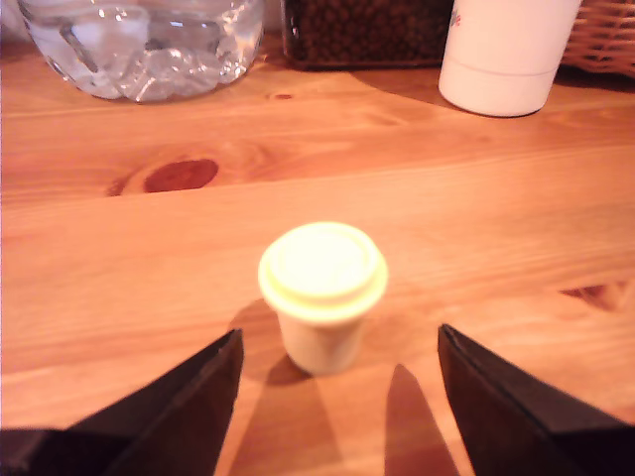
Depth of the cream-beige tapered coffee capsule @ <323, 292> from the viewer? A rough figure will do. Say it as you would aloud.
Twelve centimetres.
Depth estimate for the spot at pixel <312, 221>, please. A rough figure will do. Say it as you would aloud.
Twenty centimetres.
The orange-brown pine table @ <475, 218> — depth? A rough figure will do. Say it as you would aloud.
Twenty-one centimetres.
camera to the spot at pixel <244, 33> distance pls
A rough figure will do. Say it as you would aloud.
Twenty-nine centimetres.
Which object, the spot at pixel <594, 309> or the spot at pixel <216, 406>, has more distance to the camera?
The spot at pixel <594, 309>.
